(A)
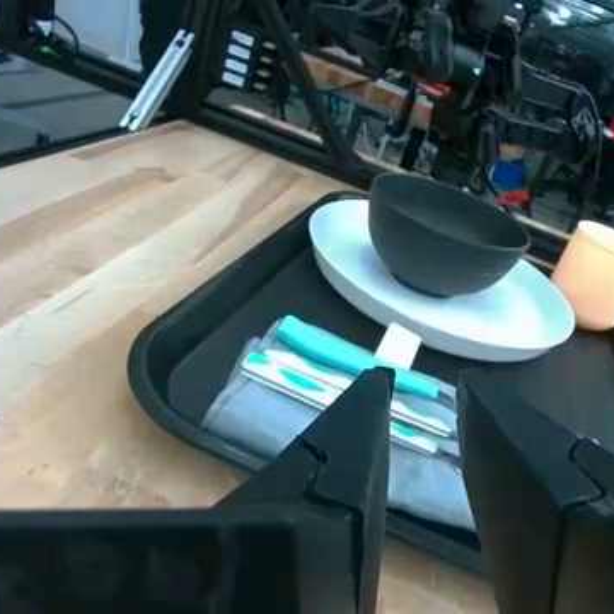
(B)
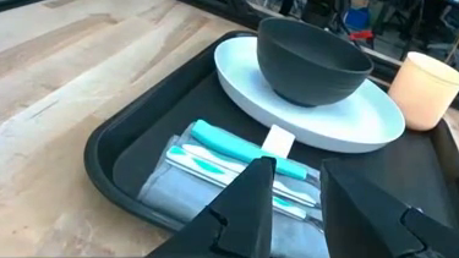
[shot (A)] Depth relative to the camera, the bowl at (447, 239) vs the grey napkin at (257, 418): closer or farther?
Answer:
Farther.
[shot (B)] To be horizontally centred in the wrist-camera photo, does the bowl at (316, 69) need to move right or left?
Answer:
Left.
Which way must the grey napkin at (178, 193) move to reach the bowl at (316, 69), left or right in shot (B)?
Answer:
Right.
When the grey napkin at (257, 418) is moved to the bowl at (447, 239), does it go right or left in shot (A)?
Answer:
Right.
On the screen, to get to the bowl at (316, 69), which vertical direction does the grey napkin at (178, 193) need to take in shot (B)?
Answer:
Up.
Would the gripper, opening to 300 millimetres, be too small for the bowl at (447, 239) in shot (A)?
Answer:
No.
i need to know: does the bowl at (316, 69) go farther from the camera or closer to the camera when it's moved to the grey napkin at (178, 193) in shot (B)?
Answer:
Closer.
